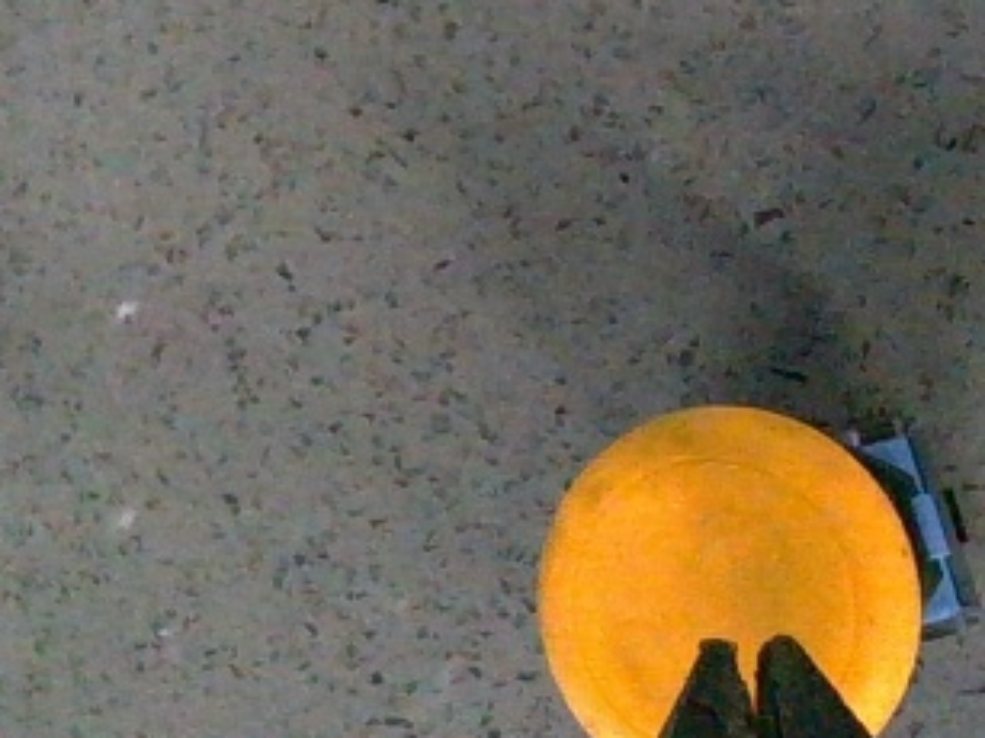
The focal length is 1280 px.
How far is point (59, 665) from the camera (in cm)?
22.5
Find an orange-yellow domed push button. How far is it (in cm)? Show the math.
Location: (729, 521)
Endpoints: (541, 607), (909, 552)
Apparent span = sqrt((909 - 541)^2 + (607 - 552)^2) = 372 px
Real span ≈ 3.5 cm
Depth = focal length * real span / apparent span = 1280 * 3.5 / 372 = 12.0 cm
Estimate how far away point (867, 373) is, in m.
0.183
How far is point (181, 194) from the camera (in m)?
0.219
